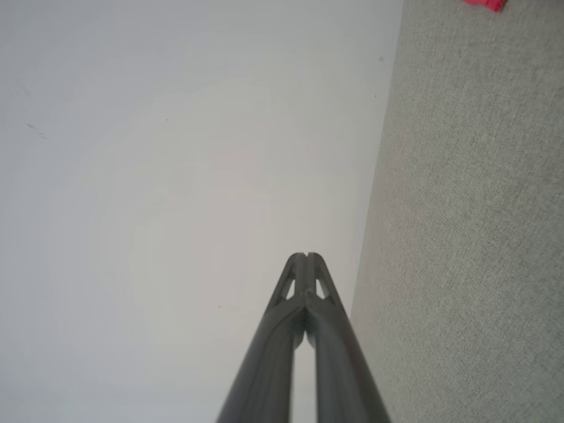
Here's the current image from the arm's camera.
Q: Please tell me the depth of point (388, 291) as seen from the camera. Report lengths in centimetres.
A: About 30.2 cm.
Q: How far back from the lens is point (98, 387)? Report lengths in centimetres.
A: 67.1 cm from the camera.
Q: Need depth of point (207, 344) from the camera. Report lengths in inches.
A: Approximately 25.4 in.
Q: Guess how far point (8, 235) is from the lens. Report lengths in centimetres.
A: Around 53.2 cm.
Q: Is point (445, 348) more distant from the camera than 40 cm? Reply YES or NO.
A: NO
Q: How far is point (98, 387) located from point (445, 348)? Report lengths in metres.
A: I get 0.799 m.
